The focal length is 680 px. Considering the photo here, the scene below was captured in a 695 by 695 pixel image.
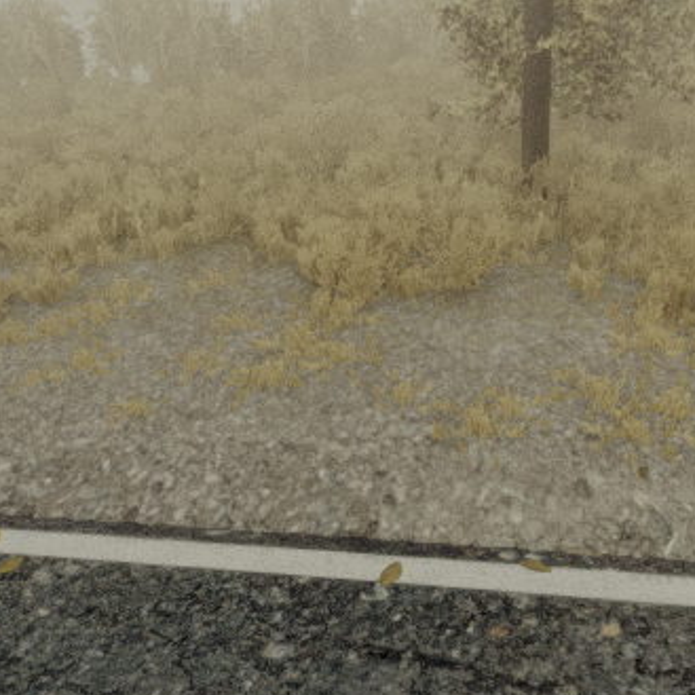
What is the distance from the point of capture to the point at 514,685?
320cm

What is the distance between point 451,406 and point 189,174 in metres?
5.45

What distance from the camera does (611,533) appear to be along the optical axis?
12.8ft

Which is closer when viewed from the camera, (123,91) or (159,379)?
(159,379)

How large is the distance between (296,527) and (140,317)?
2.89 m

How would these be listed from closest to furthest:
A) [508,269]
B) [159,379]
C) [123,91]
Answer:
[159,379], [508,269], [123,91]

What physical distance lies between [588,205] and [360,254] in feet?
7.34

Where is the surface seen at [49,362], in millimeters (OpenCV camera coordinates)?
(-2486, 86, 5801)

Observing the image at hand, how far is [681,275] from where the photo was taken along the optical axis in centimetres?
543

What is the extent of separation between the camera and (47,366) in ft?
18.4

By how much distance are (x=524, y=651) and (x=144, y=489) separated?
2.50m

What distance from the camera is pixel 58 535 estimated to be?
165 inches

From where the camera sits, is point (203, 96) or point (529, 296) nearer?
point (529, 296)

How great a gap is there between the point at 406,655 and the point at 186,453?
210 cm

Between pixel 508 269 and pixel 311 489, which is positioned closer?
pixel 311 489

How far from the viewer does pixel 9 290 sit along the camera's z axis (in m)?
6.75

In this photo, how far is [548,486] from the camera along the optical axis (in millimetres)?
4227

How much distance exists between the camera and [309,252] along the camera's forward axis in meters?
6.30

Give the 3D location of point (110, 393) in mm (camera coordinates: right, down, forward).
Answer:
(-1826, 323, 5391)

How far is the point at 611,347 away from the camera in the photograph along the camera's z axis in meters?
5.17

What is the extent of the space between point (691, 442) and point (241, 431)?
9.75 ft

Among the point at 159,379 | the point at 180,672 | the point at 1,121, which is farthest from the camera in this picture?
the point at 1,121

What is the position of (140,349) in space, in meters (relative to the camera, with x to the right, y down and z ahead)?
(-1.74, -0.02, 5.80)
